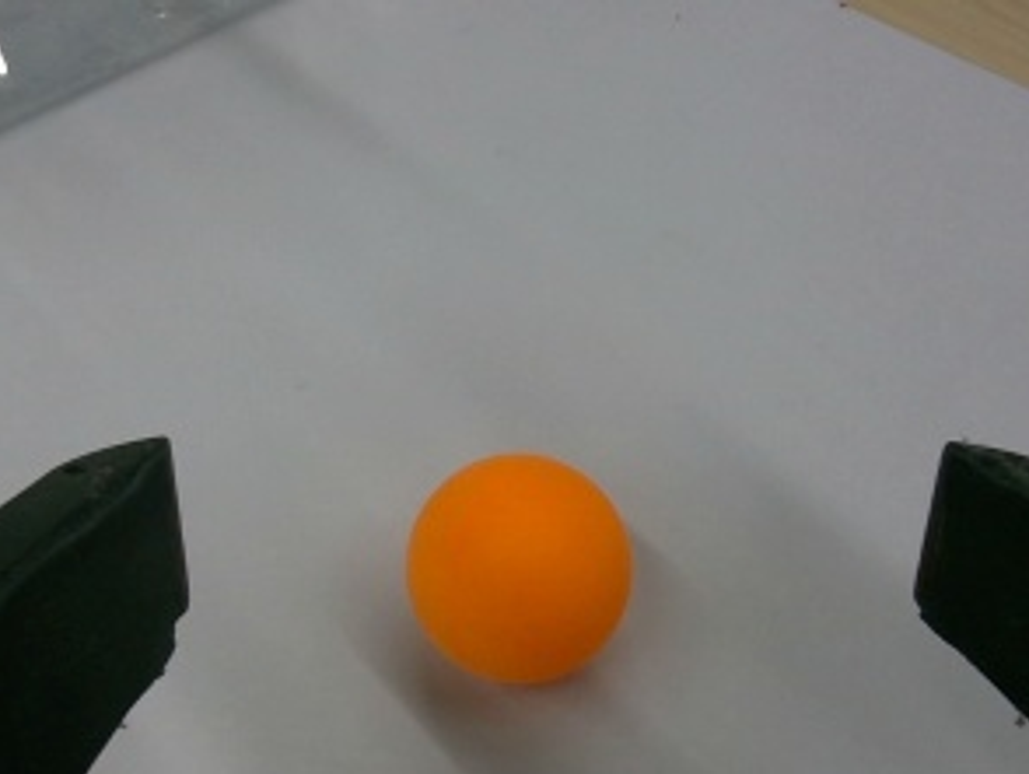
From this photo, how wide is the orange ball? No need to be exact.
Roughly 4 centimetres.
